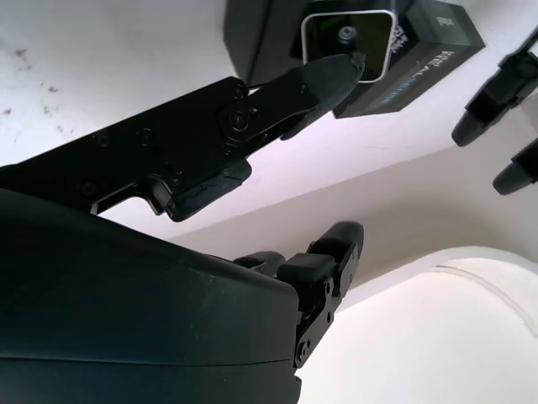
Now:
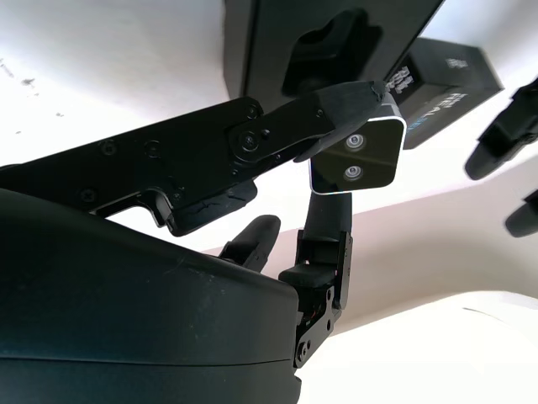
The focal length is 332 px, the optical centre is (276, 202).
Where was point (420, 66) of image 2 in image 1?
[415, 25]
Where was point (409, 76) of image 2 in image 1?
[403, 35]
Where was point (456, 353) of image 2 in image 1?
[435, 305]
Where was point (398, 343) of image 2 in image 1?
[383, 302]
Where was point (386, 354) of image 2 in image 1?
[373, 313]
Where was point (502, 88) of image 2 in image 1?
[484, 46]
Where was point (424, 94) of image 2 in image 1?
[417, 53]
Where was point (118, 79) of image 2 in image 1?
[119, 48]
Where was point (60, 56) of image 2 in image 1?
[60, 24]
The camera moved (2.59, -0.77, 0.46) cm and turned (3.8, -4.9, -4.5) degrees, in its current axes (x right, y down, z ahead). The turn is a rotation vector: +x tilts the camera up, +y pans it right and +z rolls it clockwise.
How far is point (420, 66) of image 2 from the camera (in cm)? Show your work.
Same point in image 1: (415, 25)
Lens distortion: small
Without the rotation = (415, 25) rotated by (-3.8, 4.9, 4.5) degrees = (458, 58)
Disparity in x = 458 - 420 = 38 px
Pixels from centre = 458 - 276 = 182 px
Depth = (focal length · move right - pixels from centre · move ahead) / disparity = (332 · 2.59 - 182 · 0.46) / 38 = (859.88 - 83.72) / 38 = 776.16 / 38 = 20.4 cm
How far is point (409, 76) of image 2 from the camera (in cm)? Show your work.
Same point in image 1: (403, 35)
Lens distortion: small
Without the rotation = (403, 35) rotated by (-3.8, 4.9, 4.5) degrees = (444, 67)
Disparity in x = 444 - 409 = 35 px
Pixels from centre = 444 - 276 = 168 px
Depth = (focal length · move right - pixels from centre · move ahead) / disparity = (332 · 2.59 - 168 · 0.46) / 35 = (859.88 - 77.28) / 35 = 782.6 / 35 = 22.4 cm
